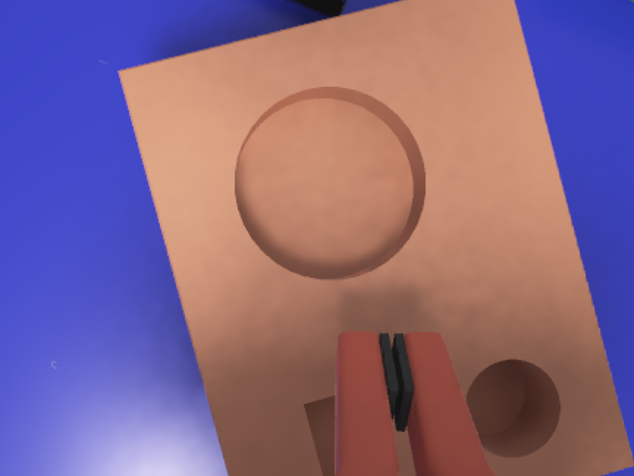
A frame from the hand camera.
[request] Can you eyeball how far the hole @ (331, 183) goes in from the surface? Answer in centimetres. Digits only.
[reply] 1
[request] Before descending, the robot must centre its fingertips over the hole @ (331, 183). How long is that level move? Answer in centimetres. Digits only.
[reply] 4
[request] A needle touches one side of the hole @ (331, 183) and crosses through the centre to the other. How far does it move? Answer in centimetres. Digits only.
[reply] 5
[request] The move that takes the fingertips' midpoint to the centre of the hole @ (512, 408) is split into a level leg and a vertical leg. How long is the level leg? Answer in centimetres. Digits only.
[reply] 4
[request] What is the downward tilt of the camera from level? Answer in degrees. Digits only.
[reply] 82
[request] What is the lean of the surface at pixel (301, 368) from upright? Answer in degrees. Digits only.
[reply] 90
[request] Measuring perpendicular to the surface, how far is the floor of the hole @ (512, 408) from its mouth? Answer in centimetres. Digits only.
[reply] 2
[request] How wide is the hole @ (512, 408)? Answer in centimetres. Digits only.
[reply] 2
